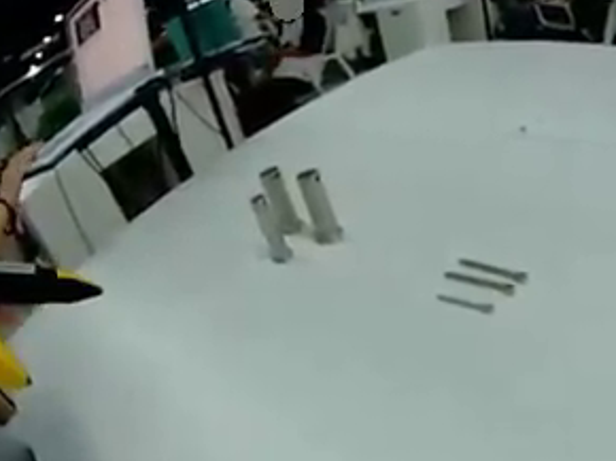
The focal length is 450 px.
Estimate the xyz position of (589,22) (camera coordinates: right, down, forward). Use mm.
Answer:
(2557, -2228, 3488)

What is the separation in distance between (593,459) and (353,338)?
0.17 metres

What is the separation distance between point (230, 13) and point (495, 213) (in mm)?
1872

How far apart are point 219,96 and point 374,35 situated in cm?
192.7

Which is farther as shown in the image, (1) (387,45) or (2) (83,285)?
(1) (387,45)

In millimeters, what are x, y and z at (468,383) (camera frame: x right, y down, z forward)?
(87, 84, 226)

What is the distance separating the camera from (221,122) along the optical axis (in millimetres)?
2096

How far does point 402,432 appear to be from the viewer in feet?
0.71

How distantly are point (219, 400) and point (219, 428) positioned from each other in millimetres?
23

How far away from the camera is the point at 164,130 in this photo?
3.130 feet

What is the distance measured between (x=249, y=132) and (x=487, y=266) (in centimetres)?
236.1

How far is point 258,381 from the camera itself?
28.8 cm

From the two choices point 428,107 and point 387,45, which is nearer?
point 428,107

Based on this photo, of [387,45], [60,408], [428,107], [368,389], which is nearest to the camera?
[368,389]

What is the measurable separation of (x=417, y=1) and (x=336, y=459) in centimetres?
363.3

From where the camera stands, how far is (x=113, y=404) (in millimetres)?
324

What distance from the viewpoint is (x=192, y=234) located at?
1.748 feet

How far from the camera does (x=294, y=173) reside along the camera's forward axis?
583mm

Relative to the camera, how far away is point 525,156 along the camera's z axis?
1.411 ft

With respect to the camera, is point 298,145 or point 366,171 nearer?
point 366,171

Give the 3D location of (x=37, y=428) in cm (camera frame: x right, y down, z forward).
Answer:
(-26.7, 16.2, 34.0)

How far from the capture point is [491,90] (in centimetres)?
65.6

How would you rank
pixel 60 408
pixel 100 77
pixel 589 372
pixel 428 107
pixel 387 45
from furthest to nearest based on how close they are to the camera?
1. pixel 387 45
2. pixel 100 77
3. pixel 428 107
4. pixel 60 408
5. pixel 589 372
